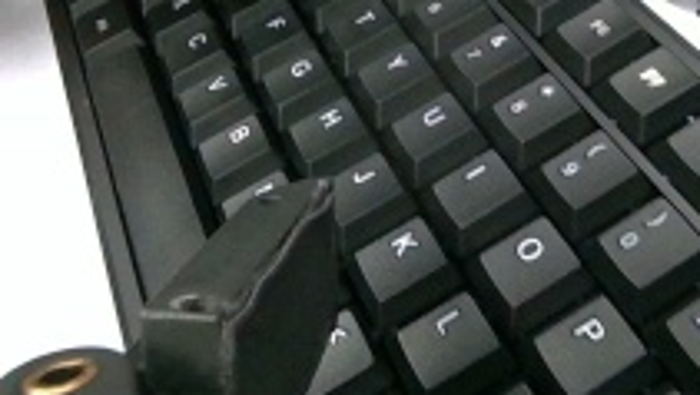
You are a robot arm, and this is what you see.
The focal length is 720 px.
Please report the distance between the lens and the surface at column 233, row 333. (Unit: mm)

67

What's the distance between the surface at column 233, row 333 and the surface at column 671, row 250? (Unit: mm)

79

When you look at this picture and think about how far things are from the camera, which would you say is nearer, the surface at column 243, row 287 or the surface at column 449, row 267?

surface at column 243, row 287

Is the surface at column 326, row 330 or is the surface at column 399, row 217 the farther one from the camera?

surface at column 399, row 217

